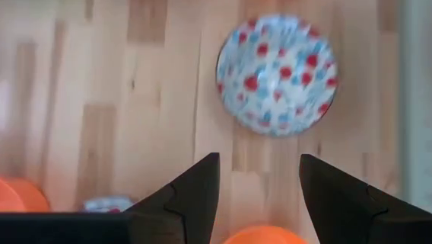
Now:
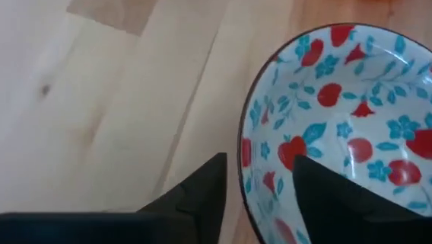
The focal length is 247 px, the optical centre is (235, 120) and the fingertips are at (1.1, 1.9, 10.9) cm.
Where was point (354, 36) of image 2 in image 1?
[259, 23]
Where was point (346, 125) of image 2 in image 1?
[276, 61]
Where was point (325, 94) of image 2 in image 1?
[261, 49]
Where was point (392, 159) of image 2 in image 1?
[300, 72]
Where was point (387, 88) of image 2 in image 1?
[288, 39]
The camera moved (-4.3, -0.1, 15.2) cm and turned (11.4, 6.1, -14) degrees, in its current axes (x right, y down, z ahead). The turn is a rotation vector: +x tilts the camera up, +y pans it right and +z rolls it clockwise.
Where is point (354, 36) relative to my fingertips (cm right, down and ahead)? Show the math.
Same point in image 1: (259, 23)
Lens distortion: small
Without the rotation = (259, 23) rotated by (-11.4, -6.1, 14) degrees = (248, 81)
Disparity in x = 248 − 354 = -106 px
Pixels from centre = 248 − 235 = 13 px
Depth = (focal length × move right − pixels from centre × move ahead) ÷ disparity = (247 × (-4.3) − 13 × 15.2) ÷ (-106) = (-1062.1 − 197.6) ÷ (-106) = -1259.7 ÷ (-106) = 11.9 cm
Right of the camera = (x − centre x) × depth ÷ focal length = (354 − 235) × 11.9 ÷ 247 = 5.7 cm
Down from the camera = (y − centre y) × depth ÷ focal length = (36 − 120) × 11.9 ÷ 247 = -4.0 cm
Offset = (right, down, depth) − fingertips = (5.7, -4.0, 11.9) − (1.1, 1.9, 10.9) = (4.6, -5.9, 1.0) cm
Between the fingers? no
